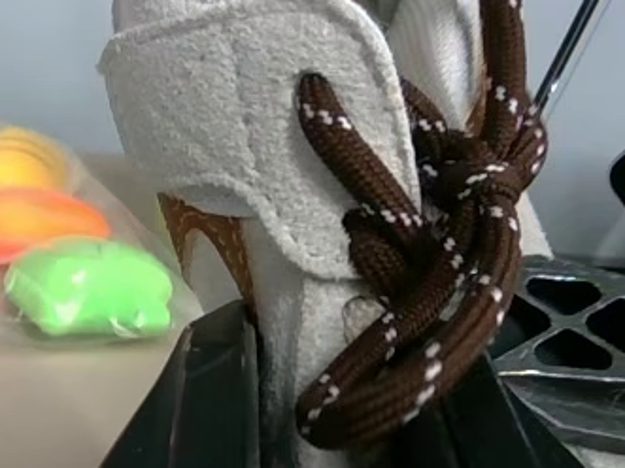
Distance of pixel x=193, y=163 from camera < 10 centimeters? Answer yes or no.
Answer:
yes
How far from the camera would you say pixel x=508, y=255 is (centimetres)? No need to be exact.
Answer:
7
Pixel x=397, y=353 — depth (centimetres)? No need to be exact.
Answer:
7
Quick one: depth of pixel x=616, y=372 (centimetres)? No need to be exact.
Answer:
9
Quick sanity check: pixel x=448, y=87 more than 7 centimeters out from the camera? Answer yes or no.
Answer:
yes
